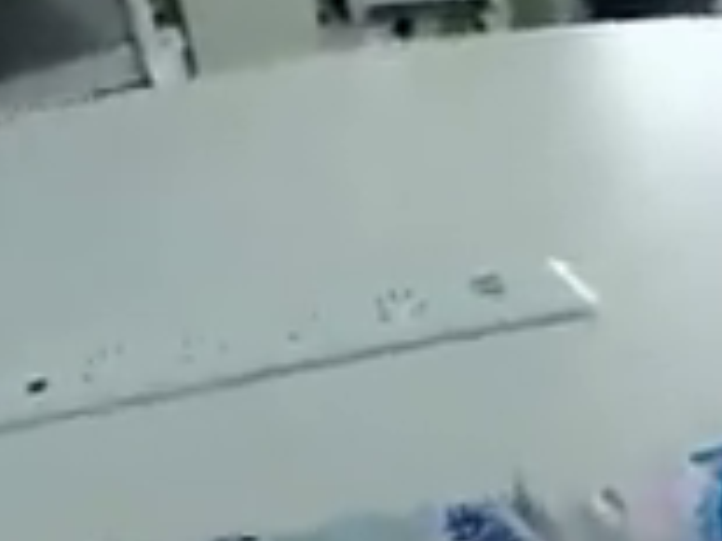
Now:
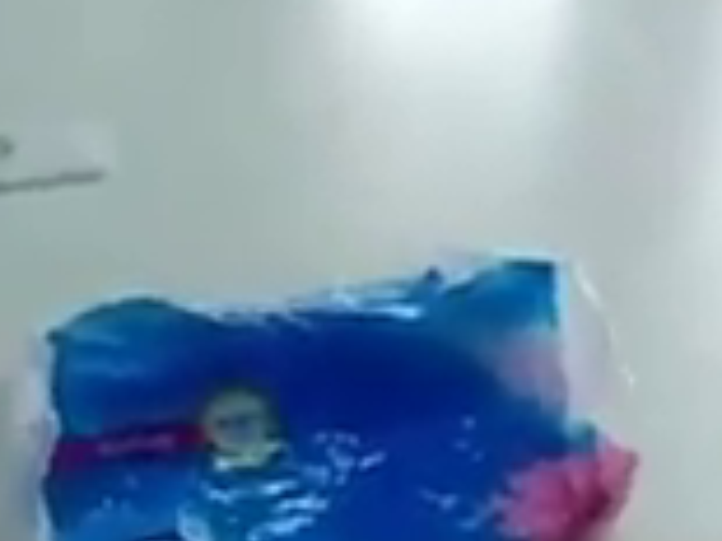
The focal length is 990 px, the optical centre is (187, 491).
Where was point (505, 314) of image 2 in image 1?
out of view
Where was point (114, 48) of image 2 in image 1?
[536, 181]
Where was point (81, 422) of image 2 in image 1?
out of view
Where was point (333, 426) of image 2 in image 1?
out of view
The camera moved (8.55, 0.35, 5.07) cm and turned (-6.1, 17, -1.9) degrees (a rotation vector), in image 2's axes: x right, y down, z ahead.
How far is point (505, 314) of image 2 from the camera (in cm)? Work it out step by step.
In image 1: out of view, so can't triangulate
Depth by eye ≈ 22.8 cm
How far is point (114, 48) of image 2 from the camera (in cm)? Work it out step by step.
In image 1: (536, 181)
Lens distortion: too large to triangulate
Depth by eye ≈ 47.6 cm
